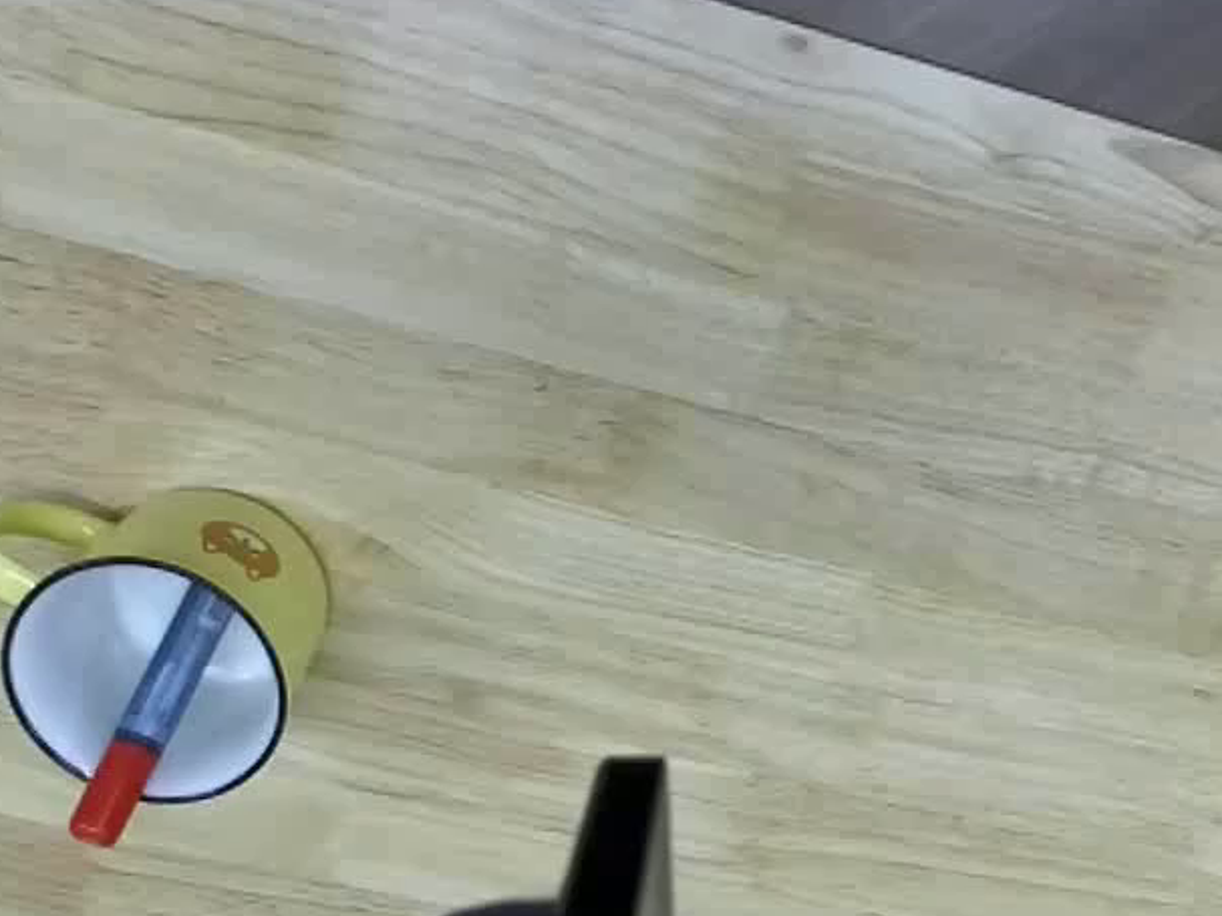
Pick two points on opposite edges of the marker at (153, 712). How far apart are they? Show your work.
Actual span ≈ 9.7 cm
Edges: (87, 843), (215, 592)
Span in the image = √((215 - 87)² + (843 - 592)²) = 282 px
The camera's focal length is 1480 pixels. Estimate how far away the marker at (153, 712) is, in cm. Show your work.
Distance from the camera = focal length × actual span / span in the image = 1480 × 9.7 / 282 = 50.9 cm
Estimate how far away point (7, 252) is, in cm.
53.1
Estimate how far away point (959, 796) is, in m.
0.646
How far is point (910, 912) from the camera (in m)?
0.674
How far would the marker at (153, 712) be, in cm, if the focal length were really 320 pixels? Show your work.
Distance from the camera = focal length × actual span / span in the image = 320 × 9.7 / 282 = 11.0 cm
